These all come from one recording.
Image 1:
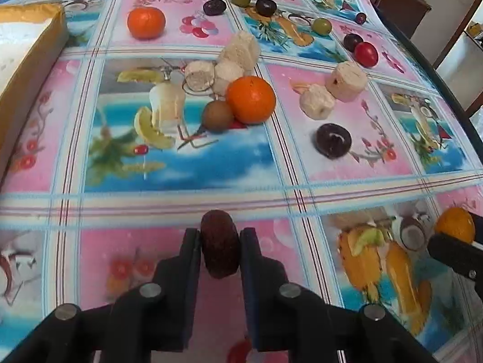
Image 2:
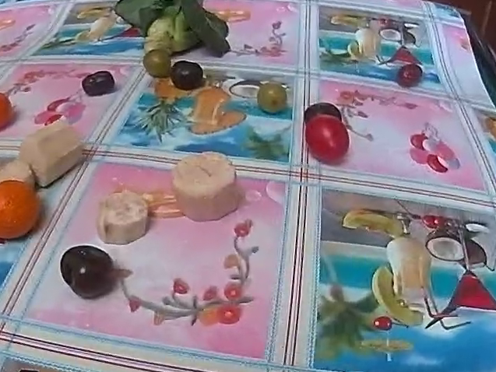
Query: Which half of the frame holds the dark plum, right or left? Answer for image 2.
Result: left
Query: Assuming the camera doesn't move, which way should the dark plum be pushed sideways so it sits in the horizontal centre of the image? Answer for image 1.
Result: left
